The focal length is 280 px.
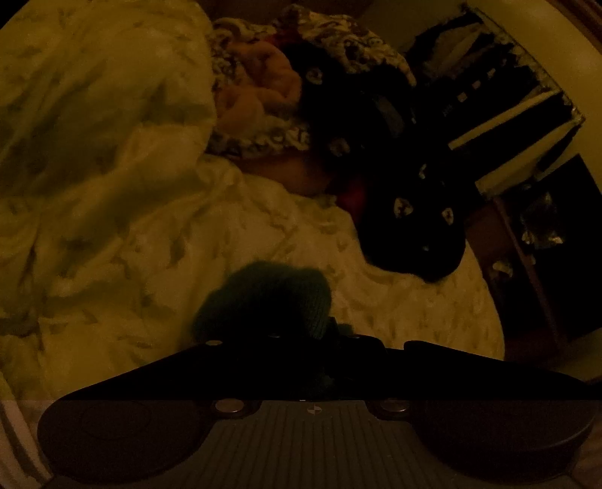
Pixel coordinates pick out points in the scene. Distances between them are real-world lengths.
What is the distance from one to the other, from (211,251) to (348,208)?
14.86 inches

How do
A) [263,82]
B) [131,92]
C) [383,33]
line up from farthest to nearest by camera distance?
1. [383,33]
2. [263,82]
3. [131,92]

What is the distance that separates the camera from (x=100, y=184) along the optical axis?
26.0 cm

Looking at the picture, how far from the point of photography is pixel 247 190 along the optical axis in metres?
0.463

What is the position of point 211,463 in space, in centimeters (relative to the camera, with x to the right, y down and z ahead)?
(-1.9, 4.0, 4.1)

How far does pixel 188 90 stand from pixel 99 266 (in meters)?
0.272

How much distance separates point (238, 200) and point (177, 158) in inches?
4.91

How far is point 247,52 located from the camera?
0.511 meters

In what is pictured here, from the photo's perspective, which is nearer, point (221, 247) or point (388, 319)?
point (221, 247)

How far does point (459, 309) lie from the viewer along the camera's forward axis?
703mm

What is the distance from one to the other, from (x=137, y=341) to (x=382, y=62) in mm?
780

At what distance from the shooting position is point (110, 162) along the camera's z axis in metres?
0.271

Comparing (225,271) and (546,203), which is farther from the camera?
(546,203)

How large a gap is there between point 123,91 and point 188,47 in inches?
6.07

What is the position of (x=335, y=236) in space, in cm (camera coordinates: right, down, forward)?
(4.8, -4.7, 59.4)

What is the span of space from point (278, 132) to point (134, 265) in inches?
14.59

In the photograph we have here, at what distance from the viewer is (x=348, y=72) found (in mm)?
551

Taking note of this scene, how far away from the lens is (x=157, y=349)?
0.278m

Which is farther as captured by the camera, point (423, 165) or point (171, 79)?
point (423, 165)

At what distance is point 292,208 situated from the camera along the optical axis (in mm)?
525

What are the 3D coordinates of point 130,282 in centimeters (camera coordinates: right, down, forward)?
(-21.7, 2.8, 28.5)

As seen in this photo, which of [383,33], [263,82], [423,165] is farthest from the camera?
[383,33]

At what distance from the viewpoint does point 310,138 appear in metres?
0.543
